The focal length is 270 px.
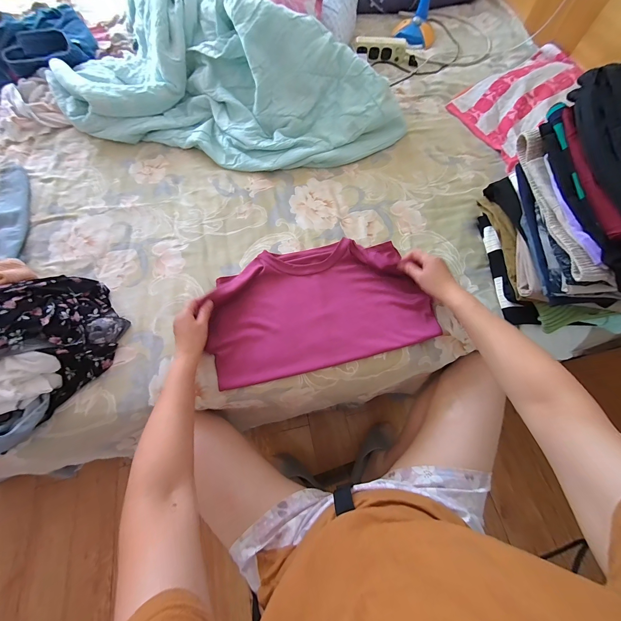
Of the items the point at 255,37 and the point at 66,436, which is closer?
the point at 66,436

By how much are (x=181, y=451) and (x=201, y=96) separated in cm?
87.8

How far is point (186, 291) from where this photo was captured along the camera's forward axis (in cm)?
61.2

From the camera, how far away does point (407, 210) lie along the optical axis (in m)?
0.690

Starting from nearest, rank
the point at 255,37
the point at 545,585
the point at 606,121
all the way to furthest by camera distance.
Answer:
the point at 545,585 < the point at 606,121 < the point at 255,37

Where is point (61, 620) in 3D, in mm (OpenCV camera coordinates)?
(-690, 859, 740)

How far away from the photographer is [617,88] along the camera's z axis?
374 mm

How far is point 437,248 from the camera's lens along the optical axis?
650mm

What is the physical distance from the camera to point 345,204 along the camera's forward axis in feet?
2.260

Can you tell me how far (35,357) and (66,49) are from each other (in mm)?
969

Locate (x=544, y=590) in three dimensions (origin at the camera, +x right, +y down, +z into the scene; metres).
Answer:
(0.182, 0.217, 0.207)

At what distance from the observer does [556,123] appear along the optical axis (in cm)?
43.6

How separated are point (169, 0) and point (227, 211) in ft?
1.985

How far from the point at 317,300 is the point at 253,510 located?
16.53 inches

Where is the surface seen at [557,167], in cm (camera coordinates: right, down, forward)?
(41.4, -24.0, 44.8)

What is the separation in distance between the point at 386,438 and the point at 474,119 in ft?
3.403

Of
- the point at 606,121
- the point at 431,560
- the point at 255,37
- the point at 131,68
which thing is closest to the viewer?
the point at 431,560

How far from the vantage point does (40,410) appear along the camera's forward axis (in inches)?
19.00

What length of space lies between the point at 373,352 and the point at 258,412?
0.327 m

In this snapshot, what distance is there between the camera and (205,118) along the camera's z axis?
2.530ft

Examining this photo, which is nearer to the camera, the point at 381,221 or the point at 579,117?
the point at 579,117

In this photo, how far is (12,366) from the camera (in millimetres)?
476

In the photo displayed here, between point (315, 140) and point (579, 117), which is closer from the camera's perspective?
point (579, 117)
